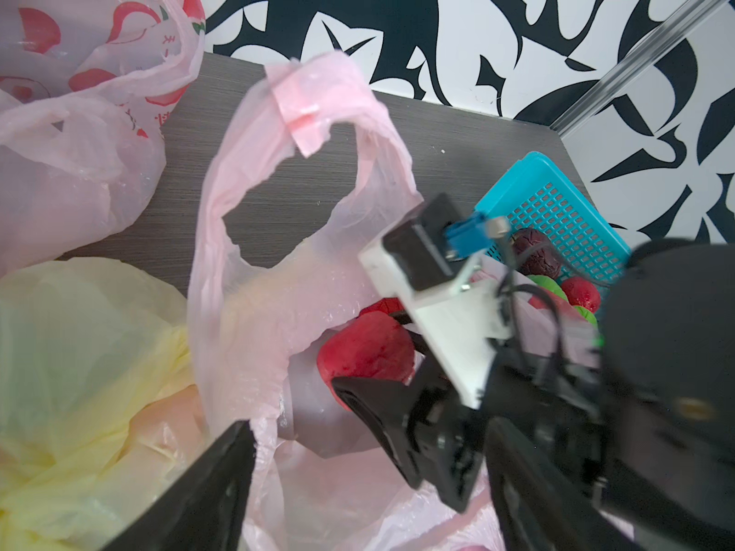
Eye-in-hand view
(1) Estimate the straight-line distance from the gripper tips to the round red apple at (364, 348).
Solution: around 12.4 cm
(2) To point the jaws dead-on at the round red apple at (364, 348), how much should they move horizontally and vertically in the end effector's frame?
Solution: 0.2 cm to the right, then 5.9 cm down
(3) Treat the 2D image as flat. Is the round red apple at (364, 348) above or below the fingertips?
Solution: above
